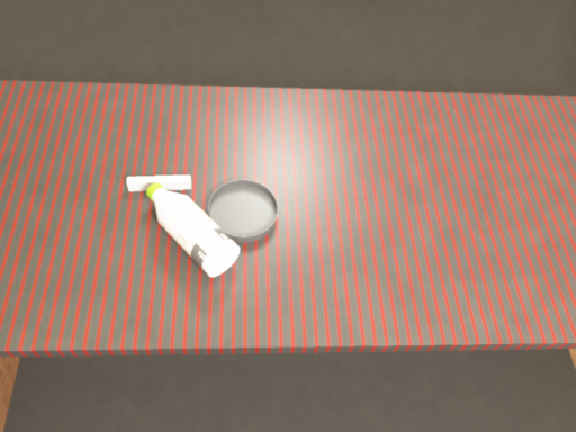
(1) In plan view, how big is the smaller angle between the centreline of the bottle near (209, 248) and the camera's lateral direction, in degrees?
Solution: 46
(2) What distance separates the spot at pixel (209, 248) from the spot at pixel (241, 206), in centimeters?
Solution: 14
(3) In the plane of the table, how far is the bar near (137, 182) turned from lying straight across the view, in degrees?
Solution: 6
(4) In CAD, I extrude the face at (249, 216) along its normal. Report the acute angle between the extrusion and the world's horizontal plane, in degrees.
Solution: 90
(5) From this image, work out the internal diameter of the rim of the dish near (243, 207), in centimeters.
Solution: 12
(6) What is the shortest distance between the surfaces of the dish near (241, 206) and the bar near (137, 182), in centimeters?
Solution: 5
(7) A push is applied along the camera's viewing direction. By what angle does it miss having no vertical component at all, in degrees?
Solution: 56
